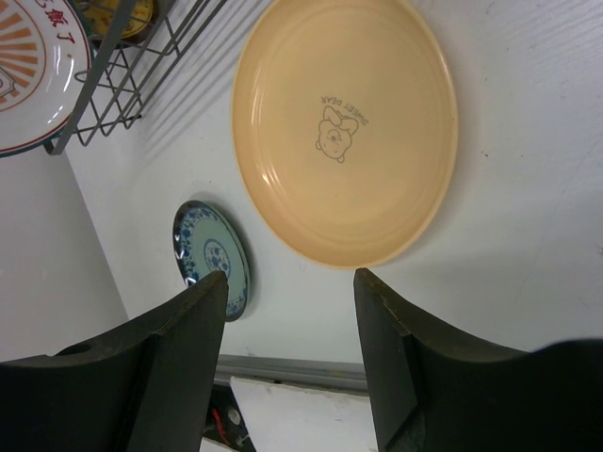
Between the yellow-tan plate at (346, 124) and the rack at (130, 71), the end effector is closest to the yellow-tan plate.
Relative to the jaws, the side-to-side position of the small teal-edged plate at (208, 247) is 11.0 centimeters to the left.
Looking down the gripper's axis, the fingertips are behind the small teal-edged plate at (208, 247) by 19.5 centimeters.
